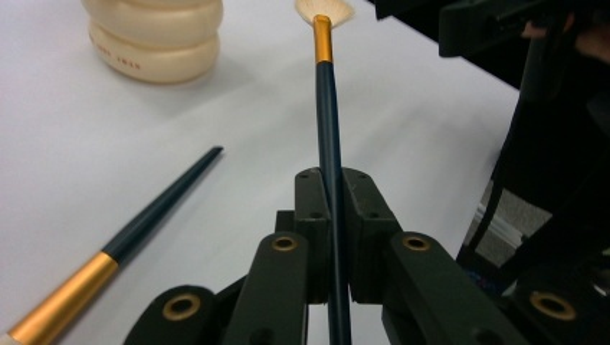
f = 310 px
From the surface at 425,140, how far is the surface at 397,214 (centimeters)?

about 11.3 centimeters

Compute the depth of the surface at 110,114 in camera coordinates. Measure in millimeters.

about 227 millimeters

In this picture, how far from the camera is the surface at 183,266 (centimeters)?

about 17.6 centimeters

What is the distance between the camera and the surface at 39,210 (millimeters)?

about 172 millimeters

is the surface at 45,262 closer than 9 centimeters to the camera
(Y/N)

N

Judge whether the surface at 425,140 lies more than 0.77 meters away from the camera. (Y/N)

N

